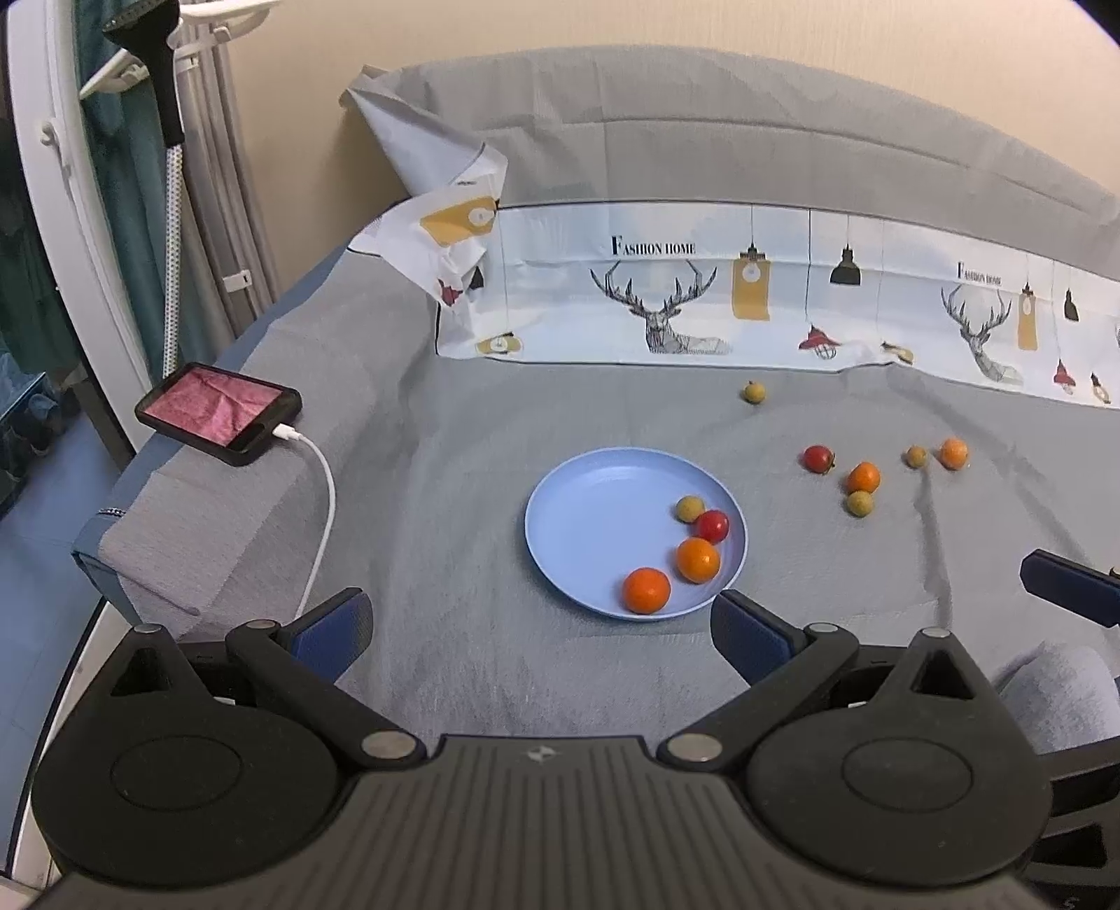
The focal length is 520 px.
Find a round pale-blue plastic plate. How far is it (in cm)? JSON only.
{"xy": [600, 519], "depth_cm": 47.2}
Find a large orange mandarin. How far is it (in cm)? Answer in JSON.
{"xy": [647, 586], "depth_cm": 39.0}
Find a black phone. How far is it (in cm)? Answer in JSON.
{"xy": [227, 415], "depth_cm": 33.3}
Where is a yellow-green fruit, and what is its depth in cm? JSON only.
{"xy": [690, 507], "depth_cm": 46.3}
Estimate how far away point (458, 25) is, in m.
0.635
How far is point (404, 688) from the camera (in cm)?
35.8
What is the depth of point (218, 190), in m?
0.685
